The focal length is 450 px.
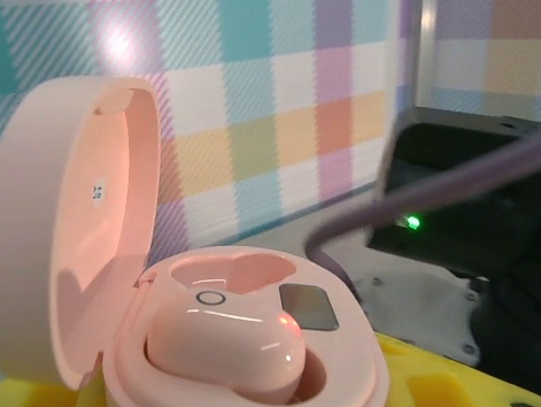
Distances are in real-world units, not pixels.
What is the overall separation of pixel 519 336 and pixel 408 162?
10.5 cm

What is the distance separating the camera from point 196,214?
655mm

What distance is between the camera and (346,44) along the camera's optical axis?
0.756m

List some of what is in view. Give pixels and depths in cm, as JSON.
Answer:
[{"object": "case", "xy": [228, 393], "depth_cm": 5.3}]

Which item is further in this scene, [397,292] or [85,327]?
[397,292]

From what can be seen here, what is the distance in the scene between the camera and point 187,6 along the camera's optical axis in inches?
22.15

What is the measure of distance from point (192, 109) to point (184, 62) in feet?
0.207

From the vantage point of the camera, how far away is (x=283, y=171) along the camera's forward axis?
740 millimetres

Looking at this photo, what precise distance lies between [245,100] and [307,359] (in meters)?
0.619

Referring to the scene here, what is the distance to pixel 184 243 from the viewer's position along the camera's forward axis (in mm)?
653

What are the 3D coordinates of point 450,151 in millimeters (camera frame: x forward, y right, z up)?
(197, 77, 23)

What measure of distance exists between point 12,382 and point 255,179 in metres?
0.646

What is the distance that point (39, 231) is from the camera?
44 mm

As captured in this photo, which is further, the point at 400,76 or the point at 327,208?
the point at 400,76

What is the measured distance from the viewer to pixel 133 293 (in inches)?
3.14

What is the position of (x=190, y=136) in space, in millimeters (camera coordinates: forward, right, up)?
(615, -111, 93)

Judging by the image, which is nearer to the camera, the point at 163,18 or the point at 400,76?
the point at 163,18

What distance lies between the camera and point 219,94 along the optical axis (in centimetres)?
62.8
